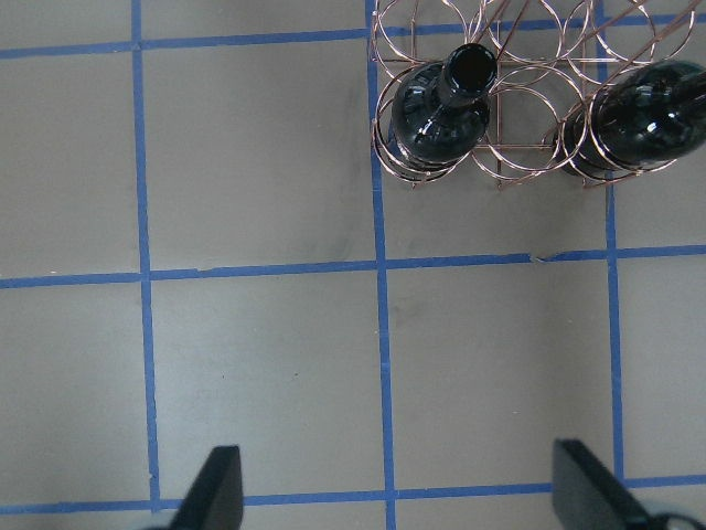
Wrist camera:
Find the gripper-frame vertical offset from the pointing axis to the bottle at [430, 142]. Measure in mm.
Move the gripper 125 mm up.
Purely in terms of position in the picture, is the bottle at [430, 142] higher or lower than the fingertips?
The bottle at [430, 142] is higher in the picture.
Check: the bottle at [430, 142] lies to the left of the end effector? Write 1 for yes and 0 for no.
0
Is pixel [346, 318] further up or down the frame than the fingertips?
Pixel [346, 318] is further up in the frame.
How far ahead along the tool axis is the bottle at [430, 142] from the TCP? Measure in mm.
The bottle at [430, 142] is 209 mm ahead.
